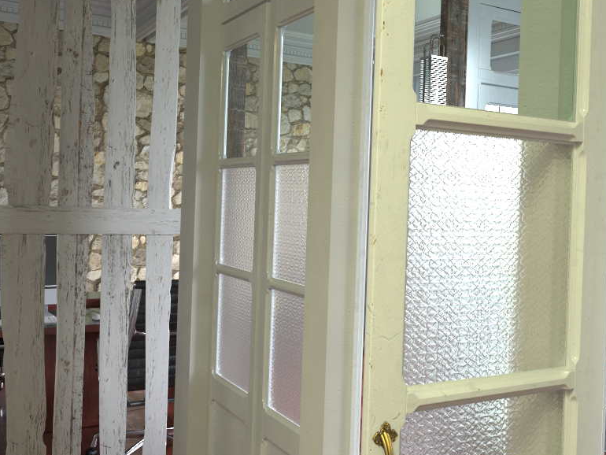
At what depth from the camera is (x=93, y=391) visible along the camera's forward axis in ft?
14.5

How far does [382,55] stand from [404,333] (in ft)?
1.36

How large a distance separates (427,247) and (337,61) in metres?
0.96

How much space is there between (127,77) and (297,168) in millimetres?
1251

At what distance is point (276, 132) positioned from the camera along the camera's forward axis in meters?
2.43

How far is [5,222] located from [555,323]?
7.93ft

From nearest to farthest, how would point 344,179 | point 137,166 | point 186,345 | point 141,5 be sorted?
point 344,179 → point 186,345 → point 141,5 → point 137,166

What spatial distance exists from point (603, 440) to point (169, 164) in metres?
2.40

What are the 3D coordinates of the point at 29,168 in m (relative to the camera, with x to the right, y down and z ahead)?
(-1.16, -0.25, 2.98)

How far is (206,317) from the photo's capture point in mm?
2931

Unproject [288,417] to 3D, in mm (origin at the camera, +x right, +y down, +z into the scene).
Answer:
(-47, 627, 2329)

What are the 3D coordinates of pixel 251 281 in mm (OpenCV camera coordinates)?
(-188, 197, 2572)

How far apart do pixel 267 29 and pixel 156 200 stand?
110cm

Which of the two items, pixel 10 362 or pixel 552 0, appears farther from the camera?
pixel 10 362

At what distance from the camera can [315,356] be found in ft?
6.48

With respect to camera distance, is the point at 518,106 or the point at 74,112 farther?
the point at 74,112

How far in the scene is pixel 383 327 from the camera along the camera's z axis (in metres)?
1.02

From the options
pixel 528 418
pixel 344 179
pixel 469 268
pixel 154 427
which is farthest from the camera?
pixel 154 427

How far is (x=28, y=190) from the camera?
298 cm

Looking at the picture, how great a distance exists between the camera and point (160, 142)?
3.23 m

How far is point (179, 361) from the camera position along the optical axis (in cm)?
302

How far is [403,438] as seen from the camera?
3.49 feet
